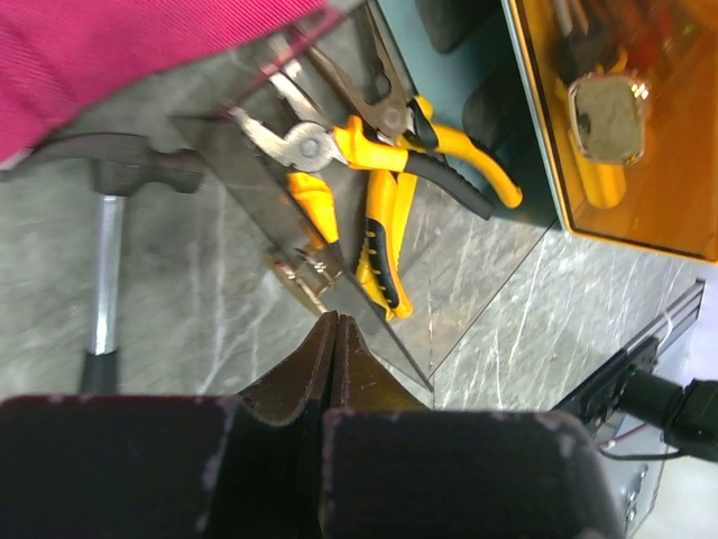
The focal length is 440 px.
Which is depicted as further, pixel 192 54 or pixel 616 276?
pixel 616 276

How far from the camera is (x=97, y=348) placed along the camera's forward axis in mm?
175

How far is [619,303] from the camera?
1.722 ft

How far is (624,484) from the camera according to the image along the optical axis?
2.472 feet

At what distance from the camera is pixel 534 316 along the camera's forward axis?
403 mm

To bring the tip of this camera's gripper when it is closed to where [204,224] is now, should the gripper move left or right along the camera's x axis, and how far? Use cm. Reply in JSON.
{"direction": "left", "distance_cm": 6.3}

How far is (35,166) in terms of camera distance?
0.508 ft

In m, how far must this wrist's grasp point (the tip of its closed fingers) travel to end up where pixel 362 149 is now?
0.086

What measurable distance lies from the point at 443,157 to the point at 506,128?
7.5cm

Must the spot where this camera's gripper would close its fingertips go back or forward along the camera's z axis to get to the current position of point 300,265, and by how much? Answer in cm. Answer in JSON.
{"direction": "forward", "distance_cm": 4.3}

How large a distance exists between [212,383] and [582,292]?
1.268 feet

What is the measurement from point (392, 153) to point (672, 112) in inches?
4.29

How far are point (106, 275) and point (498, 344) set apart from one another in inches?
12.09

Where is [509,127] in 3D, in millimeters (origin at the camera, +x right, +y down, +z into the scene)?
(106, -100, 303)

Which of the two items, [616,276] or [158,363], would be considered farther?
[616,276]

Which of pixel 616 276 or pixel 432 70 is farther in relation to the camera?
pixel 616 276

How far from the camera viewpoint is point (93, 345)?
175 millimetres

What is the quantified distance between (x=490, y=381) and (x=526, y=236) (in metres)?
0.130

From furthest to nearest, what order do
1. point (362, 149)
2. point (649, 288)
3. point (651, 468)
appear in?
point (651, 468)
point (649, 288)
point (362, 149)

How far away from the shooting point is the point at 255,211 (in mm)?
207

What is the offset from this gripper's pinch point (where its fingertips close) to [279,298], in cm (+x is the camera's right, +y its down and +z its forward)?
(-3.5, -0.4, 8.2)

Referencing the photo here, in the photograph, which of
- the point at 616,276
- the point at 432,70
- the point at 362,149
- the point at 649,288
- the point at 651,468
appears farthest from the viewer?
the point at 651,468

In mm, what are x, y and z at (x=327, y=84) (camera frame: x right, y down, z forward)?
(-15, -92, 215)

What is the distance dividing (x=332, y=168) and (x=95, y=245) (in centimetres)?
11.6

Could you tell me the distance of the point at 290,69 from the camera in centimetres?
20.0

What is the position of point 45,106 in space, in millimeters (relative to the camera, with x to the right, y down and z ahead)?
(-100, -53, 139)

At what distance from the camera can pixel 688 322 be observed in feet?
2.384
